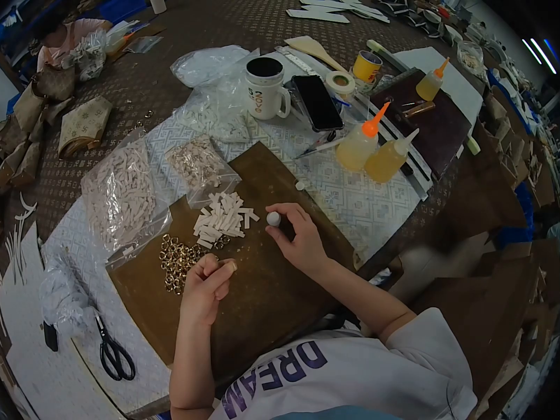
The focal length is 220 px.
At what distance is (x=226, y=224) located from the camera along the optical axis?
1.293ft

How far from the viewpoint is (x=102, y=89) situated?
52.2 cm

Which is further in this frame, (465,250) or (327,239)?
(465,250)

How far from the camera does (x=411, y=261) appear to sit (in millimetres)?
1196

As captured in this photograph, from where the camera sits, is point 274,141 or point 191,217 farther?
point 274,141

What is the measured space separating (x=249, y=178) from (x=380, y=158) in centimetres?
27.4

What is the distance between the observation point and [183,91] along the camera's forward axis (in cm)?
51.5

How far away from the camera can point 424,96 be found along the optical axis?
20.31 inches

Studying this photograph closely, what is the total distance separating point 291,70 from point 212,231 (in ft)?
1.689

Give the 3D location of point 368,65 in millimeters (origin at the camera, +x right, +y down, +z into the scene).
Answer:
(251, -396, 460)

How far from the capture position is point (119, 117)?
47.5 centimetres

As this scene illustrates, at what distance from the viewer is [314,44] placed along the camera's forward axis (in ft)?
1.944

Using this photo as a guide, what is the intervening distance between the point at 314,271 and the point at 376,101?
1.600 ft

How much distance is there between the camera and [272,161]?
0.447m

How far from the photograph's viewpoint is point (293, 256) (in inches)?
13.75

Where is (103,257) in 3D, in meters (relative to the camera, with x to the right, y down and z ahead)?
(-0.398, 0.105, 0.357)

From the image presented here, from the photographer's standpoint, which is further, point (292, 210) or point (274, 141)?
point (274, 141)

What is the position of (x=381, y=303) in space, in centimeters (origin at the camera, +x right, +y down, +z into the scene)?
(19.3, 17.0, 34.2)

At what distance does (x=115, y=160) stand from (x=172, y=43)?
58.3 cm

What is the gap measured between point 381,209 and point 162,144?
530mm

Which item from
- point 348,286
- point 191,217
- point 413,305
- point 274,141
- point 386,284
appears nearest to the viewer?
point 348,286

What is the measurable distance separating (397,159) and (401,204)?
116 mm

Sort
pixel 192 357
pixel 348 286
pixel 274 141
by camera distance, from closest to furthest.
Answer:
pixel 192 357
pixel 348 286
pixel 274 141
